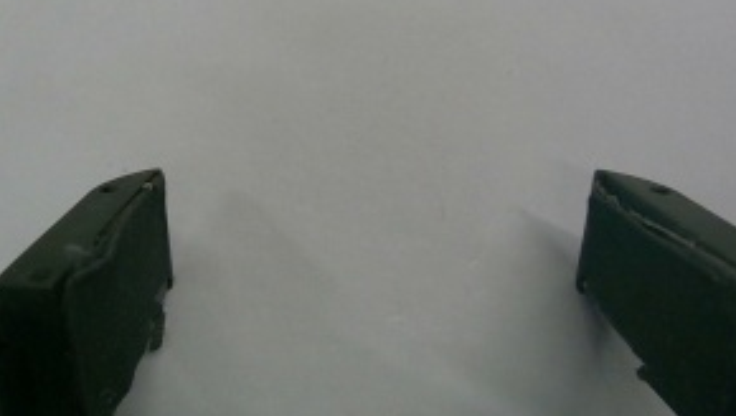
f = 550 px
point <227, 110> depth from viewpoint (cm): 12.1
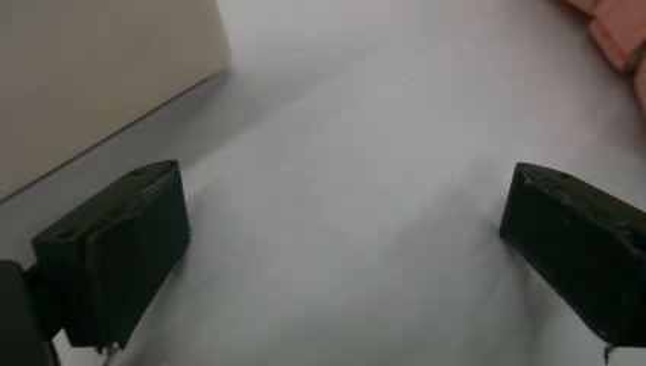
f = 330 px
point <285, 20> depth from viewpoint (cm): 13.3
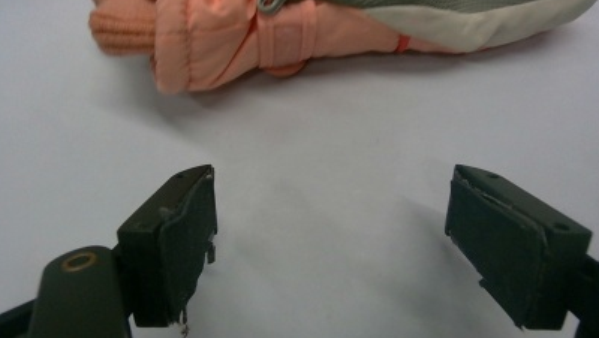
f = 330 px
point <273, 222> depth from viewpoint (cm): 11.9
